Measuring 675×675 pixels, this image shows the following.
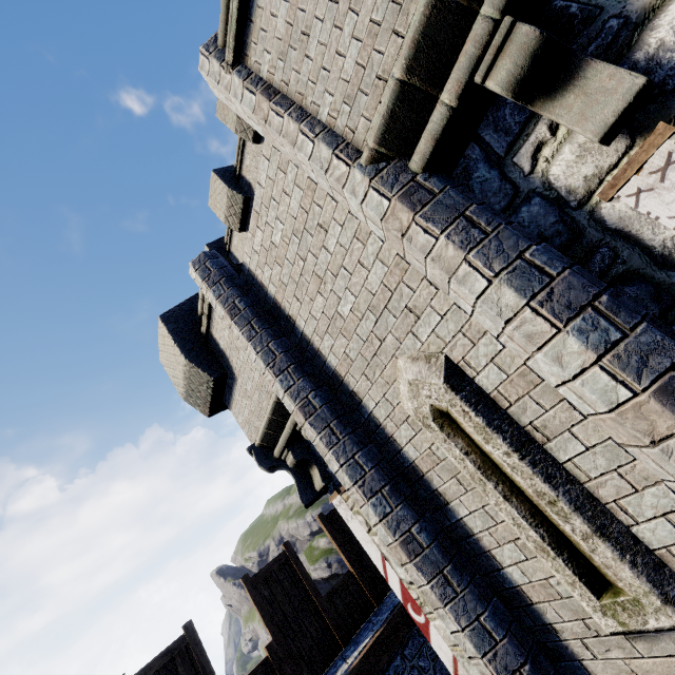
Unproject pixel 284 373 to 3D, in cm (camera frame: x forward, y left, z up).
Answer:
(467, 74, -50)

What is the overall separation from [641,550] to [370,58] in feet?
13.5

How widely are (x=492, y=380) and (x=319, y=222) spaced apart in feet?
8.35

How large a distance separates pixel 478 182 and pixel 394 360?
6.15ft

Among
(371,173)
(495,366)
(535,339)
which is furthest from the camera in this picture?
(495,366)

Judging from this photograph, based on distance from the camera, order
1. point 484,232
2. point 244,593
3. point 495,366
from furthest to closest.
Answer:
point 244,593, point 495,366, point 484,232

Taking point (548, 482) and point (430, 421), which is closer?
point (548, 482)

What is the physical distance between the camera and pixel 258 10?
3133 millimetres

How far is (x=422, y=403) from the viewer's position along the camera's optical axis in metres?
3.43

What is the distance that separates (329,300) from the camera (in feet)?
13.9

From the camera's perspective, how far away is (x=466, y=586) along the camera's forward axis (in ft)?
11.3

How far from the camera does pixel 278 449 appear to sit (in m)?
5.63

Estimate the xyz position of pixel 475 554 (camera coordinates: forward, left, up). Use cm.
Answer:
(368, -150, -236)

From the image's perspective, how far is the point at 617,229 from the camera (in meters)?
2.13

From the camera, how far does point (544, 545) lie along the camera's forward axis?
9.50 ft

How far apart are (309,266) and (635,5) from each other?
10.8 ft

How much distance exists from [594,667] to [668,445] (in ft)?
9.07

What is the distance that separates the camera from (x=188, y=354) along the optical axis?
6.10 metres

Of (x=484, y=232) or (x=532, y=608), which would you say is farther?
(x=532, y=608)

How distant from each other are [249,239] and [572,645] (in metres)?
5.97

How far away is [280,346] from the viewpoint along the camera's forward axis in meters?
4.84

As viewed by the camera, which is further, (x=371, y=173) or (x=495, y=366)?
(x=495, y=366)

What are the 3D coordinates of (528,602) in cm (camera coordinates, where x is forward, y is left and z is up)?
(335, -190, -263)
